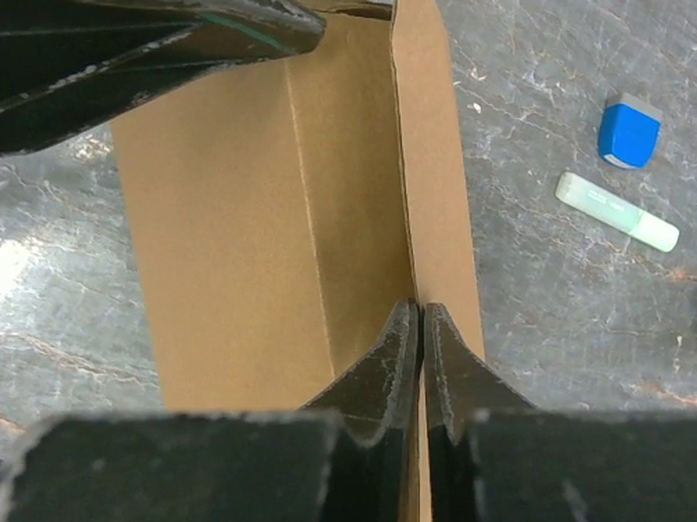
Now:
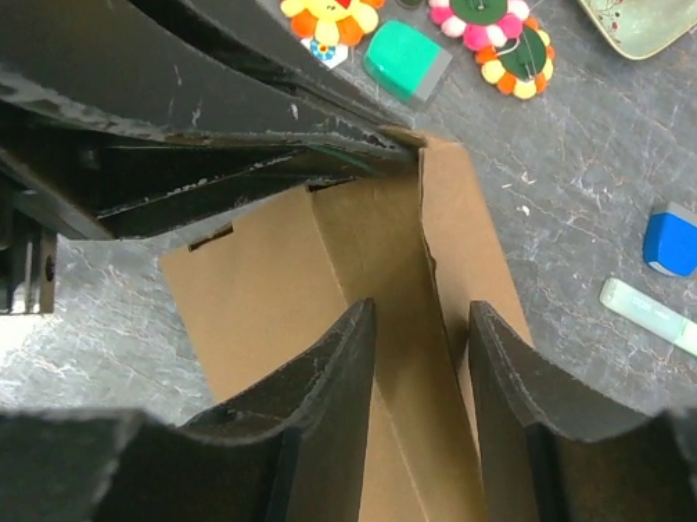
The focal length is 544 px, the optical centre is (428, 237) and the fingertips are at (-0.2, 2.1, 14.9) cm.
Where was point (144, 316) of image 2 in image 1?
[89, 231]
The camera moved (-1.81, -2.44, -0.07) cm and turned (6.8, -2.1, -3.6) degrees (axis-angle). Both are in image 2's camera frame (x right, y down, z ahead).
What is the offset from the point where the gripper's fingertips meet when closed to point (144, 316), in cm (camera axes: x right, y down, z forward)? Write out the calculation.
Same point in image 1: (89, 231)
Lens distortion: small
With the camera's turn undone = (89, 231) rotated by (-6.8, 2.1, 3.6) degrees = (114, 275)
Shift in y = 275 - 316 = -41 px
Pixels from centre = 275 - 237 = 38 px
Depth = (focal length · move down - pixels from centre · move ahead) / shift = (544 · (-2.44) - 38 · (-0.07)) / (-41) = (-1327.36 - (-2.66)) / (-41) = -1324.7 / (-41) = 32.3 cm
Right of the camera ≈ -17.0 cm
Down from the camera ≈ 4.7 cm
Offset = (right, down, depth) - fingertips = (-17.0, 4.7, 32.3) - (-0.2, 2.1, 14.9) = (-16.8, 2.6, 17.4) cm
Between the fingers? no
